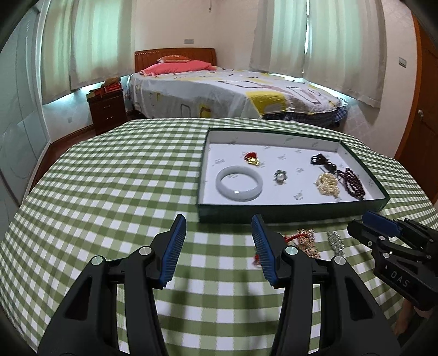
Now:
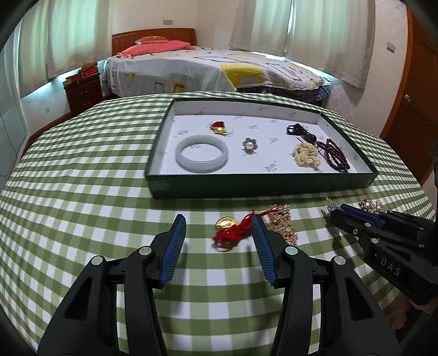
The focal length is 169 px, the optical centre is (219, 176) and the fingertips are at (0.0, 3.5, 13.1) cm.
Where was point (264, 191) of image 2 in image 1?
[293, 218]
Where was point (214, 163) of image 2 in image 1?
[251, 193]
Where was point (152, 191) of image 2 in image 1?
[201, 216]
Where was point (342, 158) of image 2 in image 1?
[359, 185]
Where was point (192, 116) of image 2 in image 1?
[226, 145]
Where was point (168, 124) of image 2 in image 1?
[206, 153]
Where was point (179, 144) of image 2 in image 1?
[219, 174]
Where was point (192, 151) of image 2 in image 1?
[230, 181]
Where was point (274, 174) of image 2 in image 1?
[302, 205]
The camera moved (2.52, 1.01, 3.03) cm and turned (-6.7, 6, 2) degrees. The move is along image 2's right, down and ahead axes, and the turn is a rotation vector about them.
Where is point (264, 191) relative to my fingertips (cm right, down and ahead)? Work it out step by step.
In image 1: (293, 218)
Lens distortion: small
Corrected for the turn = (293, 218) rotated by (6.7, -6, -2) degrees = (272, 194)
Parallax in x = 272 - 264 = 8 px, too small to triangulate
Depth by eye ~ 16.9 cm
Right of the camera = (x - centre x) * depth / focal length = (264 - 219) * 16.9 / 169 = 4.5 cm
Down from the camera = (y - centre y) * depth / focal length = (191 - 176) * 16.9 / 169 = 1.5 cm
From the fingertips = (right, down, depth) - fingertips = (4.5, 1.5, 16.9) - (0.0, 3.5, 13.1) = (4.5, -2.0, 3.8) cm
Between the fingers? no
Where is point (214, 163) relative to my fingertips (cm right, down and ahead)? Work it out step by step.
In image 1: (251, 193)
Lens distortion: small
Corrected for the turn = (251, 193) rotated by (6.7, -6, -2) degrees = (233, 172)
Parallax in x = 233 - 214 = 19 px
Pixels from centre = 233 - 219 = 14 px
Depth = (focal length * move right - pixels from centre * move ahead) / parallax = (169 * 2.52 - 14 * 3.03) / 19 = (425.88 - 42.42) / 19 = 383.46 / 19 = 20.2 cm
Right of the camera = (x - centre x) * depth / focal length = (214 - 219) * 20.2 / 169 = -0.6 cm
Down from the camera = (y - centre y) * depth / focal length = (163 - 176) * 20.2 / 169 = -1.6 cm
From the fingertips = (right, down, depth) - fingertips = (-0.6, -1.6, 20.2) - (0.0, 3.5, 13.1) = (-0.6, -5.1, 7.1) cm
Between the fingers? no
